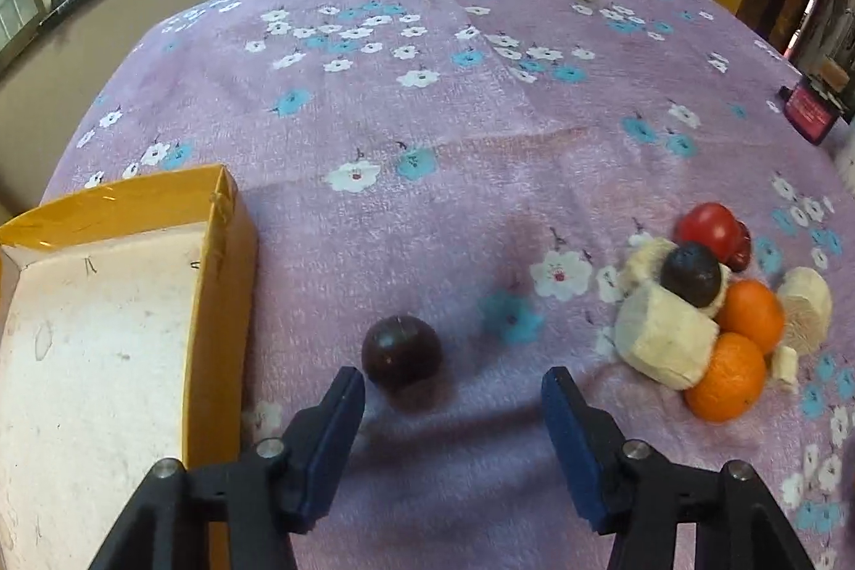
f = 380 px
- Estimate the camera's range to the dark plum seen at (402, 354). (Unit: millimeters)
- 121 mm.
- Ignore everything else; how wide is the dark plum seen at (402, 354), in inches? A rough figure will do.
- I'd estimate 1 in.
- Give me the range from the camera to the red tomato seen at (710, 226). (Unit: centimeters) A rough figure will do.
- The camera is 14 cm from the red tomato seen at (710, 226).
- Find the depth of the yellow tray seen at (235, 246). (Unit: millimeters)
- About 133 mm.
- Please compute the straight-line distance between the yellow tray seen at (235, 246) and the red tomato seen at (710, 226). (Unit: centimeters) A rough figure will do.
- It comes to 20 cm.
